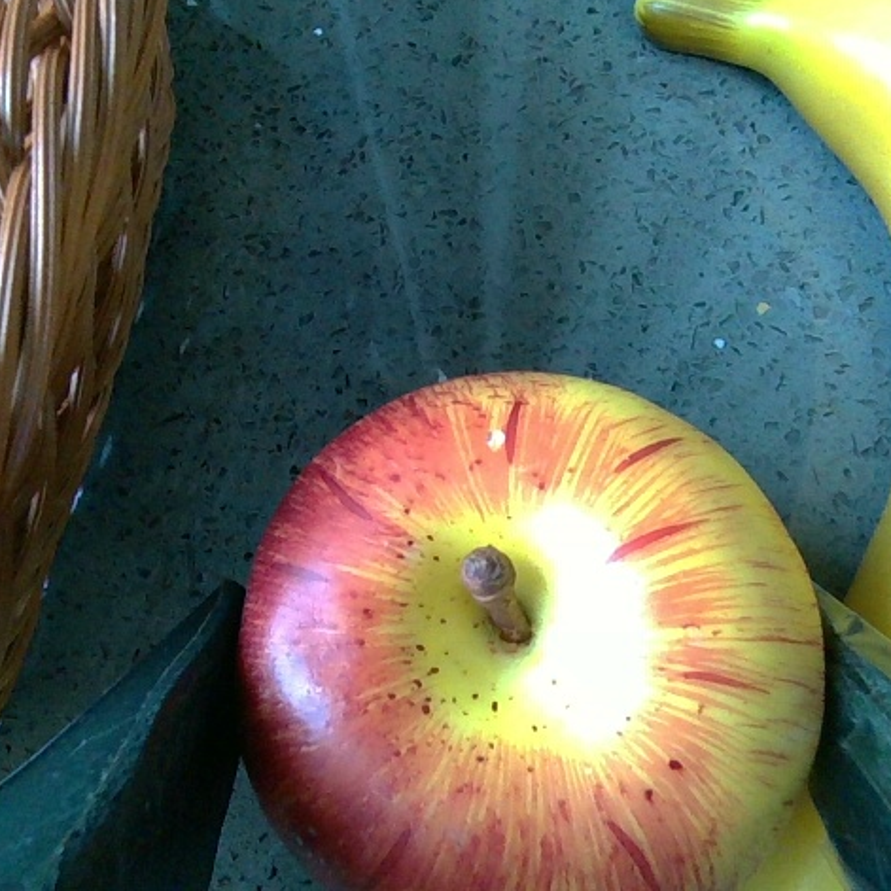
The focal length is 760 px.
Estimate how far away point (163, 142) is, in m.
0.144
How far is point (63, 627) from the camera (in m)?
0.150
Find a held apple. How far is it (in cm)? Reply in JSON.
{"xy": [536, 608], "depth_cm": 8.2}
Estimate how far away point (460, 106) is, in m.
0.167
